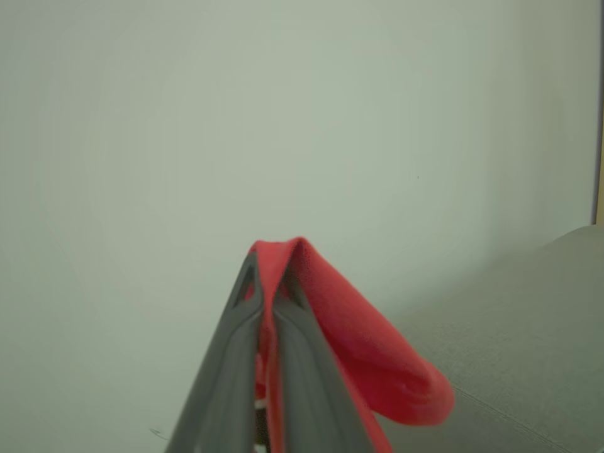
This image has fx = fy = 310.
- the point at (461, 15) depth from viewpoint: 0.93 meters
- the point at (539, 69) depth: 1.13 meters
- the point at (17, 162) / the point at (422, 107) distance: 0.97 meters
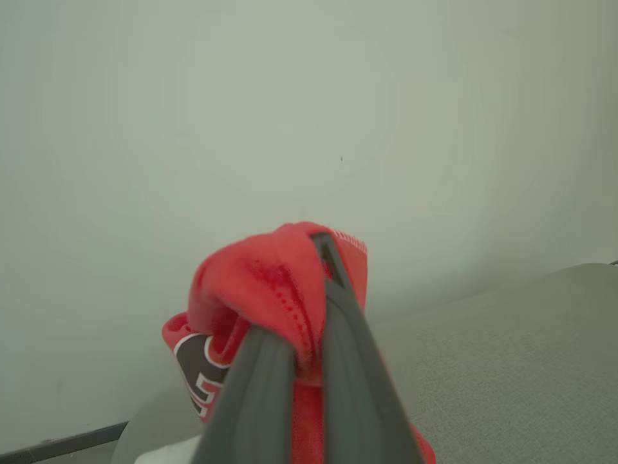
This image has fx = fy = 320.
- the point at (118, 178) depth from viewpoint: 0.50 meters
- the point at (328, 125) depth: 0.59 meters
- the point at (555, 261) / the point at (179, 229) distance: 1.19 meters
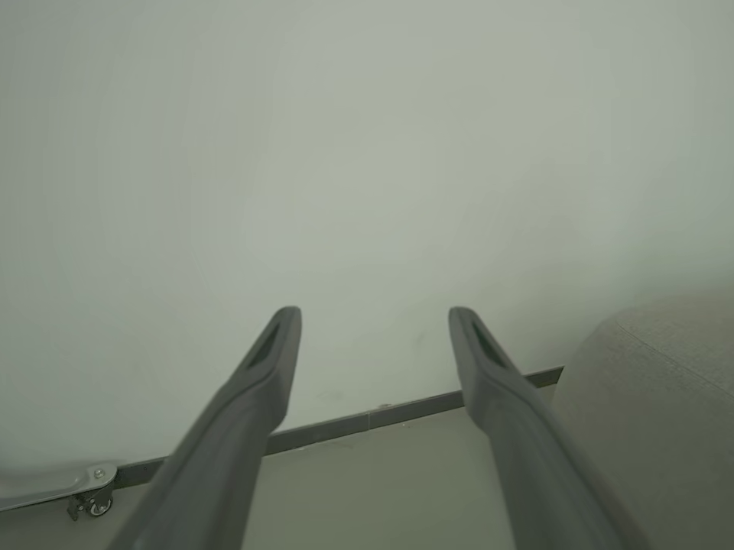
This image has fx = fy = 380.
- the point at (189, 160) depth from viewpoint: 0.49 meters
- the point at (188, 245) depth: 0.53 meters
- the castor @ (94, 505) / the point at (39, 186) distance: 0.50 meters
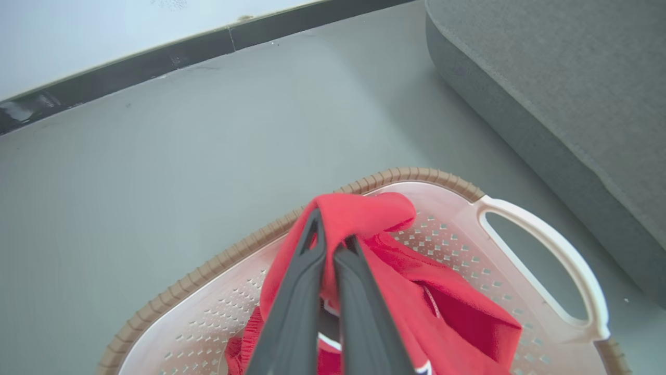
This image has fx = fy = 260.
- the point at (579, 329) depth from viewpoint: 0.16 meters
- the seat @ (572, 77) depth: 0.23 meters
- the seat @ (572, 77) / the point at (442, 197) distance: 0.18 meters
